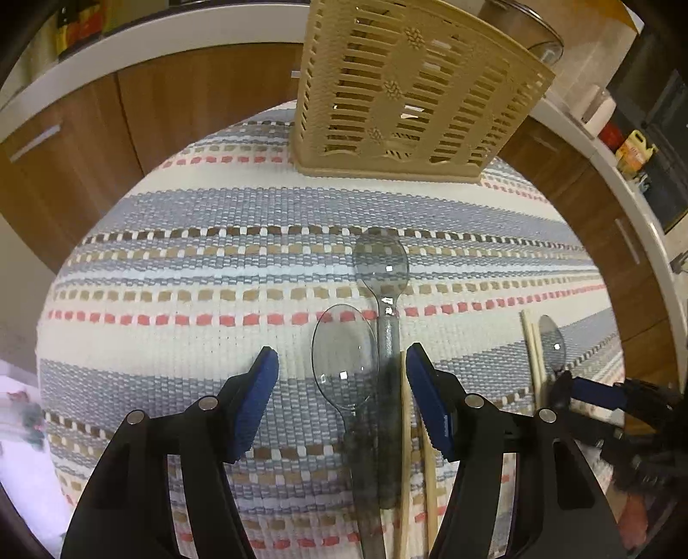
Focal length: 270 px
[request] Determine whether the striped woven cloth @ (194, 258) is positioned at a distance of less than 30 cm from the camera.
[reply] yep
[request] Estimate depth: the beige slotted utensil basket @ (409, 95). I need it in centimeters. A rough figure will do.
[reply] The depth is 13 cm.
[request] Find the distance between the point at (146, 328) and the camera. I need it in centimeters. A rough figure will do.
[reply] 12 cm, roughly.
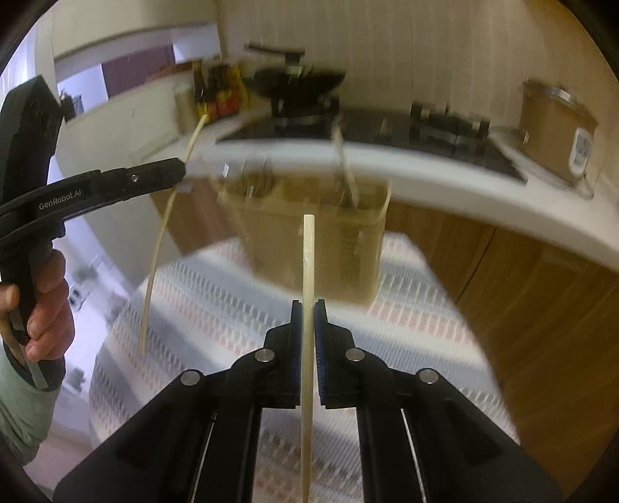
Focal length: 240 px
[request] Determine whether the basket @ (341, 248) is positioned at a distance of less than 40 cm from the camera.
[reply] yep
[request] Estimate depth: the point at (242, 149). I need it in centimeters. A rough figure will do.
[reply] The depth is 47 cm.
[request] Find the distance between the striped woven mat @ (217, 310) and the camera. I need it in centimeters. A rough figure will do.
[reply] 32 cm, roughly.
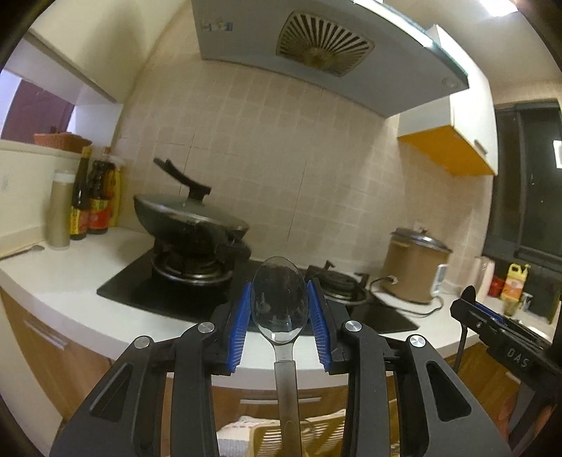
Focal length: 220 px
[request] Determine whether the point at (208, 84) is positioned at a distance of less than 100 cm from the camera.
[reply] yep
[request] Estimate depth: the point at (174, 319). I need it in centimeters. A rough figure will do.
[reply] The depth is 30 cm.
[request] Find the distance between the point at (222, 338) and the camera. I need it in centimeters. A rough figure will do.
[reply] 8 cm, roughly.
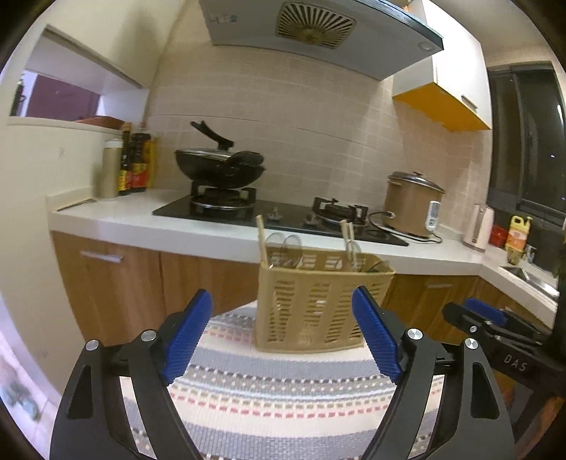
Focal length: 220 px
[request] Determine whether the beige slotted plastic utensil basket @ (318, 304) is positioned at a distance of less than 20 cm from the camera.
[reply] nope
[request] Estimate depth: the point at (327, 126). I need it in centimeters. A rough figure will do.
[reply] The depth is 94 cm.
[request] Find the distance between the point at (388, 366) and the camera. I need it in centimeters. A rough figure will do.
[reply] 7 cm, roughly.
